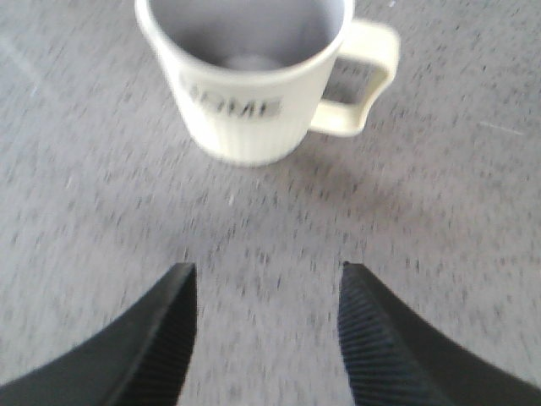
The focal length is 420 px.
Input: Which is nearer to us in this shot, pixel (368, 285) or pixel (414, 253)?
Output: pixel (368, 285)
Input: Which object, pixel (75, 219) or pixel (387, 340), has more distance to the camera?
Output: pixel (75, 219)
Input: how far apart pixel (387, 340) and pixel (204, 254)
I need it in cm.
Output: 16.4
Input: What's the distance to pixel (73, 154) from the camera position (cm)?
Output: 24.2
Input: 10 cm: is pixel (510, 158) farther than that from the camera?
Output: yes
Input: If I drew a straight line from pixel (414, 253) to pixel (75, 219), how long would it be (cm)?
Output: 18.9
Input: Pixel (204, 254) — depth (cm)?
Output: 22.8
